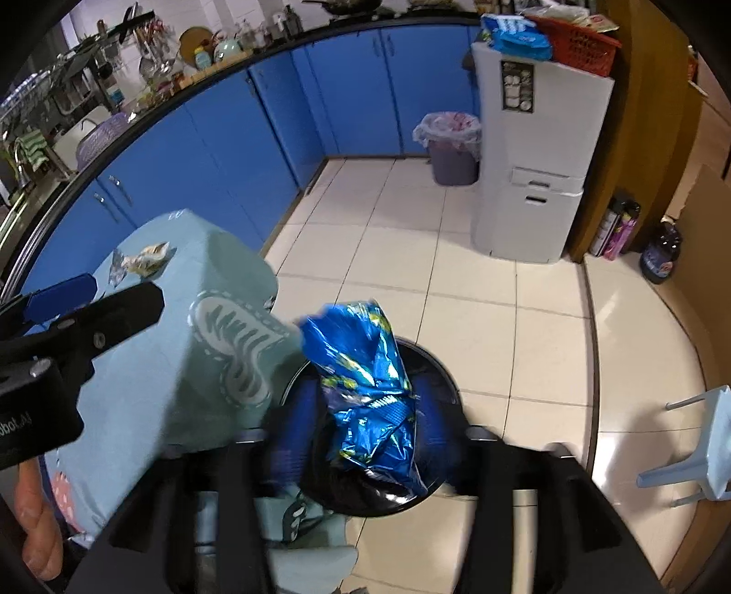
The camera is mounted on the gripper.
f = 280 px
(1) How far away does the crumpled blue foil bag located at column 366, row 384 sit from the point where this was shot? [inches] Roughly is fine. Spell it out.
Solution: four inches
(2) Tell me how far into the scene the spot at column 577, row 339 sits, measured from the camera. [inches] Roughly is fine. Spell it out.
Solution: twenty-seven inches
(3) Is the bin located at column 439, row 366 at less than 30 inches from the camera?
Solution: yes
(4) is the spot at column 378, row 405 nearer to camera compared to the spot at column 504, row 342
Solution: yes
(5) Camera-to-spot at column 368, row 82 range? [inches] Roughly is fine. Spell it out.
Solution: thirty-nine inches
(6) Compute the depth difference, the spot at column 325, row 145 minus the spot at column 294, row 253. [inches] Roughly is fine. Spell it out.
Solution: eleven inches
